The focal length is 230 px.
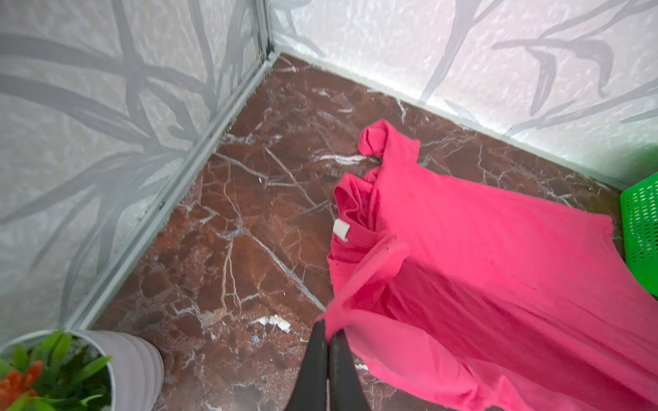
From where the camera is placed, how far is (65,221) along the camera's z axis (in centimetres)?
29.5

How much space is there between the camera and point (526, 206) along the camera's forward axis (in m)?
0.424

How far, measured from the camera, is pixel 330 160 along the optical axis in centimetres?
42.9

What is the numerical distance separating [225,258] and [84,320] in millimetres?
212

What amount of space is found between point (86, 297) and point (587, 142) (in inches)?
37.40

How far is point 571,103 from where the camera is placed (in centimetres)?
43.2

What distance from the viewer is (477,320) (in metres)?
0.337

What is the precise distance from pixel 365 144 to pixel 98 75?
386mm

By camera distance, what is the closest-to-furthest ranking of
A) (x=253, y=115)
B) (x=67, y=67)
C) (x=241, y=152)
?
(x=67, y=67), (x=241, y=152), (x=253, y=115)

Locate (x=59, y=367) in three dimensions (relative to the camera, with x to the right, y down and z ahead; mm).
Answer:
(-208, 118, 178)

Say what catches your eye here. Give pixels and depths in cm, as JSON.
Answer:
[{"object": "small white label", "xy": [341, 229], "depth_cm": 35.0}, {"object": "short sleeve", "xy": [377, 139], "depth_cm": 44.2}]

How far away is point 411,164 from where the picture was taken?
0.426 meters

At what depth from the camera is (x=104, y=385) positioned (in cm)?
19.6

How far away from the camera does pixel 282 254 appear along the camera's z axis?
358 mm

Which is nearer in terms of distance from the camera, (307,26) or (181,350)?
(181,350)

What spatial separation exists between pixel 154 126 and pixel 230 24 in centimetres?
23.9

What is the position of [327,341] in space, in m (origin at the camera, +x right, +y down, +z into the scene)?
(0.000, 0.045, 0.081)

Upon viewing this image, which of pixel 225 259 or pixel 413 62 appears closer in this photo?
pixel 225 259
